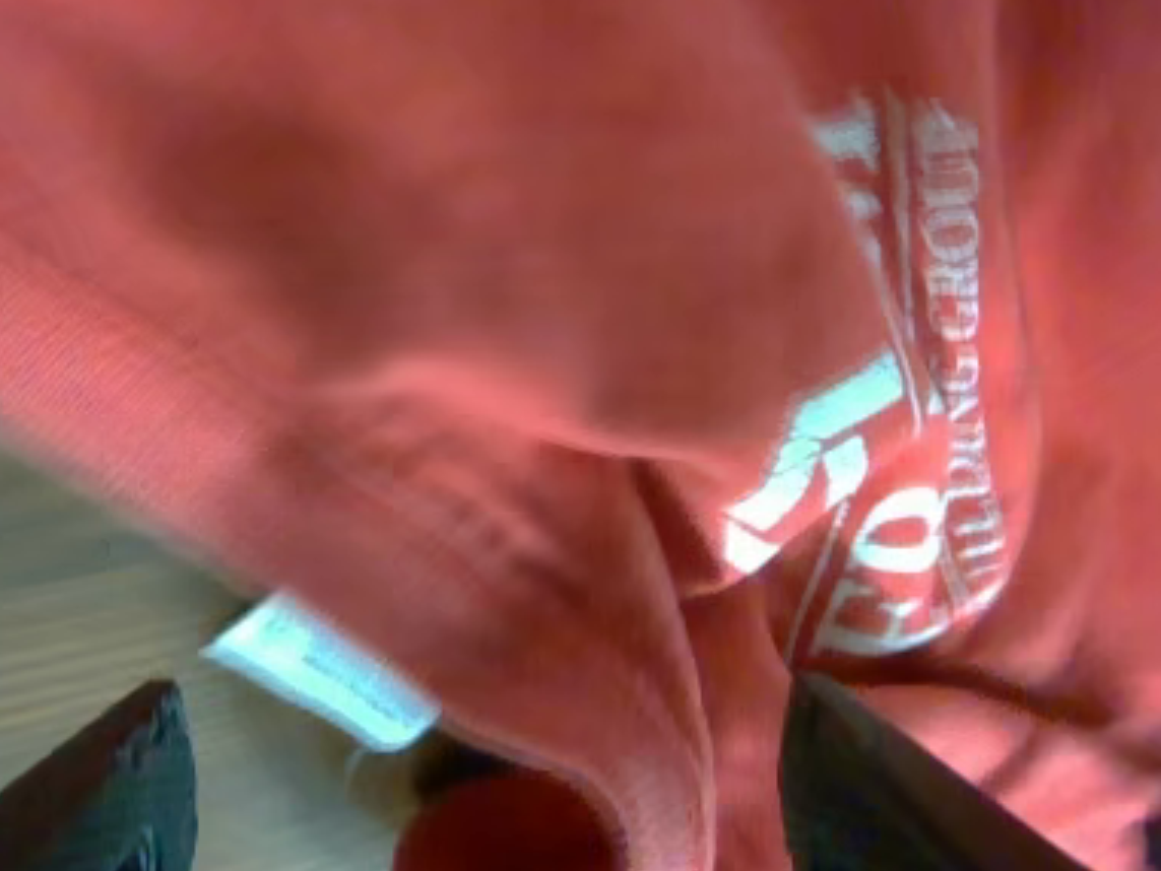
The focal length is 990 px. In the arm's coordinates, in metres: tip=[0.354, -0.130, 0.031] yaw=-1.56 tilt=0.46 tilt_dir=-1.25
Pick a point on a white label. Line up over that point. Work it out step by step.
White label: pixel (284, 650)
Going straight down, the gripper lands at: (365, 561)
Offset right in the image ~ -0.010 m
Offset up in the image ~ -0.015 m
Image right, in the arm's axes = (cos(yaw), sin(yaw)) = (cos(-1.56), sin(-1.56)) = (0.011, -1.000)
Image up, in the arm's axes = (-sin(yaw), cos(yaw)) = (1.000, 0.011)
Move = offset right * image right + offset up * image up = -0.010 * (0.011, -1.000) + (-0.015) * (1.000, 0.011) = (-0.015, 0.010) m
Target = tip + move = (0.354, -0.130) + (-0.015, 0.010) = (0.339, -0.120) m
Length of the move = sqrt((-0.015)**2 + 0.010**2) = 0.018 m
Lined up before moving (within 0.02 m)? 0.018 < 0.02, so yes
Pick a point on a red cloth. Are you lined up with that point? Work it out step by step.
Red cloth: pixel (562, 214)
Going straight down, the gripper lands at: (365, 561)
Offset right in the image ~ 0.029 m
Offset up in the image ~ 0.042 m
Image right, in the arm's axes = (cos(yaw), sin(yaw)) = (cos(-1.56), sin(-1.56)) = (0.011, -1.000)
Image up, in the arm's axes = (-sin(yaw), cos(yaw)) = (1.000, 0.011)
Move = offset right * image right + offset up * image up = 0.029 * (0.011, -1.000) + 0.042 * (1.000, 0.011) = (0.042, -0.029) m
Target = tip + move = (0.354, -0.130) + (0.042, -0.029) = (0.396, -0.159) m
Length of the move = sqrt(0.042**2 + (-0.029)**2) = 0.051 m
Lined up (within 0.02 m)? 0.051 >= 0.02, so no
